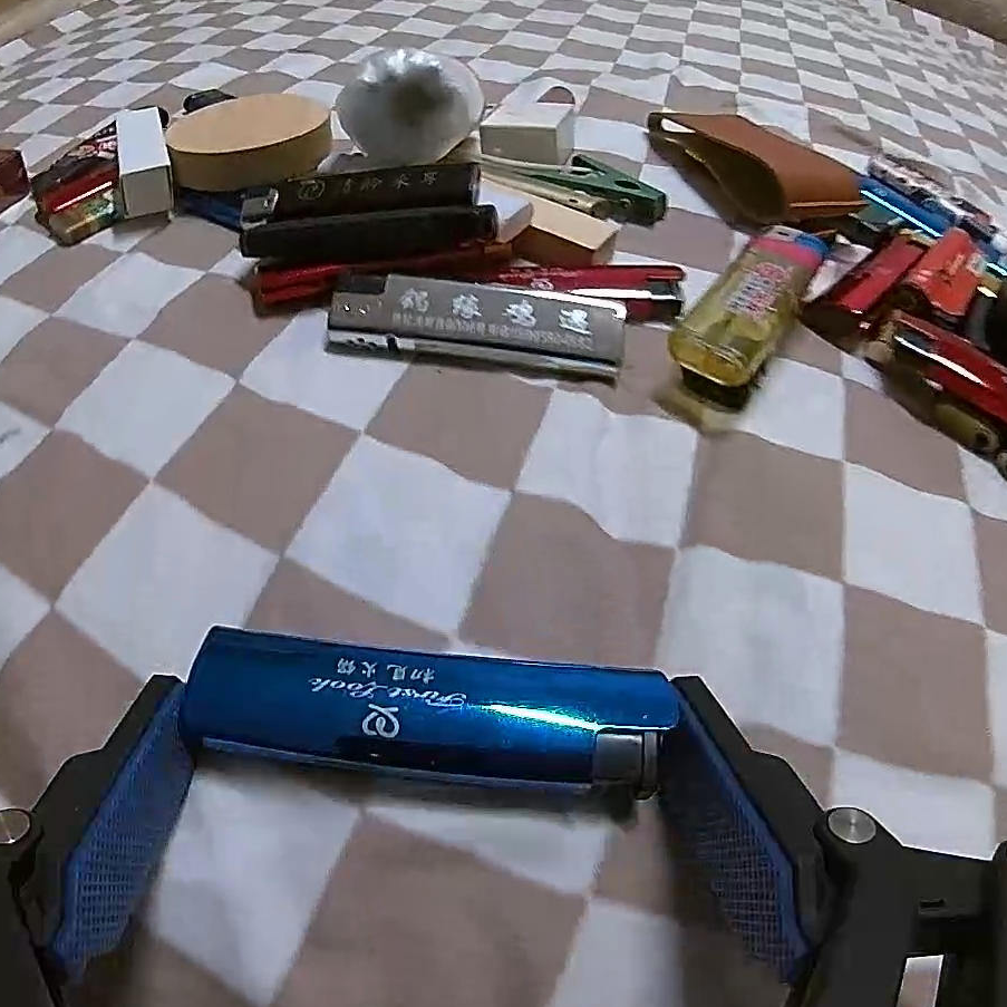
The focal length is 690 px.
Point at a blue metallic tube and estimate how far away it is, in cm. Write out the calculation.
Position in the image: (480, 720)
Endpoints: (423, 774), (435, 654)
Apparent size = √((435 - 423)² + (774 - 654)²) = 121 px
Physical size ≈ 1.9 cm
Distance from the camera = focal length · physical size / apparent size = 690 · 1.9 / 121 = 10.8 cm
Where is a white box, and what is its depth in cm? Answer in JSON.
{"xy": [145, 182], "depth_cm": 21.1}
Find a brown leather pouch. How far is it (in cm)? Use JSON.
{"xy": [771, 176], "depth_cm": 19.6}
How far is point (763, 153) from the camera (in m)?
0.202
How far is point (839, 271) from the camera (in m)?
0.202
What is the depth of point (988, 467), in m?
0.148
